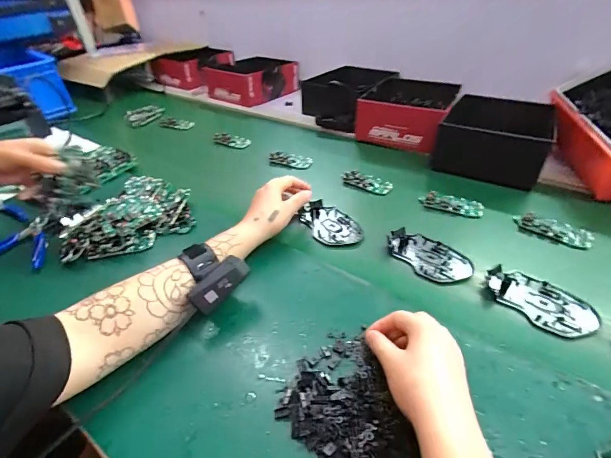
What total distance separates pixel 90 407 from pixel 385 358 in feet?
0.923

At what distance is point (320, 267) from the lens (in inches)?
17.91

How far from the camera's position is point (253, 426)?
299mm

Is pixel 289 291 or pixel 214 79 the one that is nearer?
pixel 289 291

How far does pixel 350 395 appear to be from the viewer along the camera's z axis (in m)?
0.306

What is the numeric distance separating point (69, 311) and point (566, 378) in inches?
19.04

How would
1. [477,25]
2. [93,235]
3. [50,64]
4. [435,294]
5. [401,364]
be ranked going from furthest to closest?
[477,25] → [50,64] → [93,235] → [435,294] → [401,364]

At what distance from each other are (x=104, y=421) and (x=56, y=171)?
354 millimetres

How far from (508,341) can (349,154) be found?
0.480 meters

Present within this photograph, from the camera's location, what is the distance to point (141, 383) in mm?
330

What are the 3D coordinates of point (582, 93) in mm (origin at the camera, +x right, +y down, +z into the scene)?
(546, -266, 649)

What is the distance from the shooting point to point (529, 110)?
671 millimetres

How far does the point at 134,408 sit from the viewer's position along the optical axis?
314mm

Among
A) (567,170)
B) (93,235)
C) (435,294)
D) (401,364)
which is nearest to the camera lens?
(401,364)

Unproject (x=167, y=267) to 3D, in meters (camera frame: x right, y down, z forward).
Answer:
(-0.158, 0.044, 0.377)

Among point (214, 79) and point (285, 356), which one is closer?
point (285, 356)

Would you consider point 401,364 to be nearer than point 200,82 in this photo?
Yes

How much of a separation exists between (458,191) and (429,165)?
3.30 inches

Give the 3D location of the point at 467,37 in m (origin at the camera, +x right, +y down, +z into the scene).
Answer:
(0.544, -0.645, 1.110)

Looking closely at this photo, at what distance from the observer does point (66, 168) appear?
476 millimetres

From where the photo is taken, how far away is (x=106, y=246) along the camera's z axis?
475mm

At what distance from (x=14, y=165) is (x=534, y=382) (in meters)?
0.694

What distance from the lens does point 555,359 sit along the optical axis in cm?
33.6
